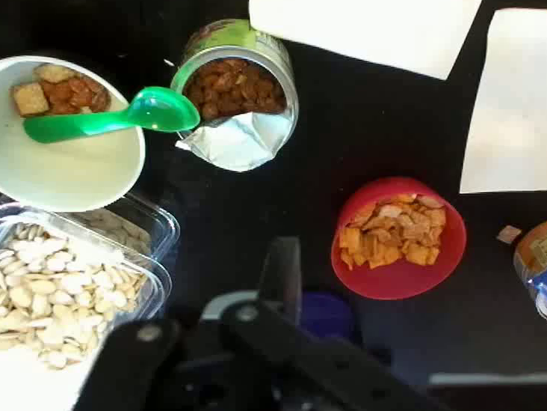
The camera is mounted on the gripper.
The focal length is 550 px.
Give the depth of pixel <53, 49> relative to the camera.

It's 41.7 cm away.

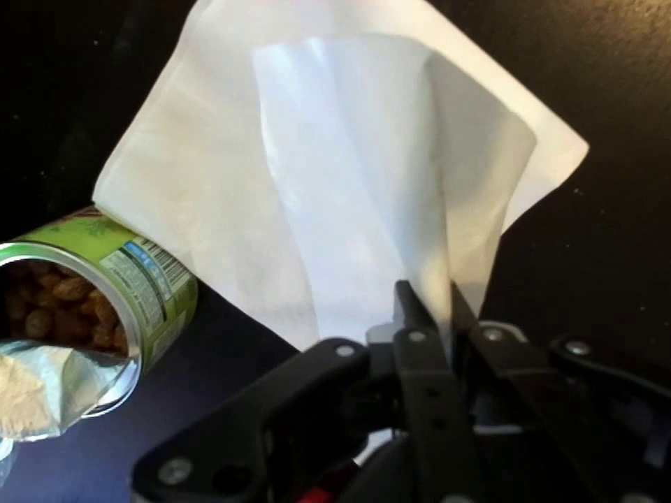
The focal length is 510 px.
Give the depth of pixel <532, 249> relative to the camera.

It's 23.9 cm away.

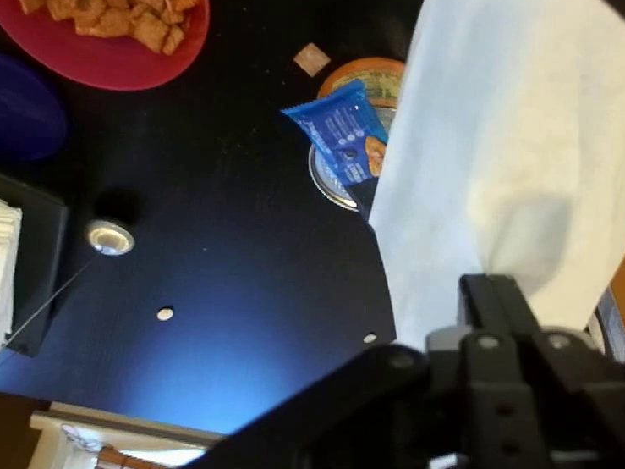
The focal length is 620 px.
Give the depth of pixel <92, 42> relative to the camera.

It's 40.4 cm away.

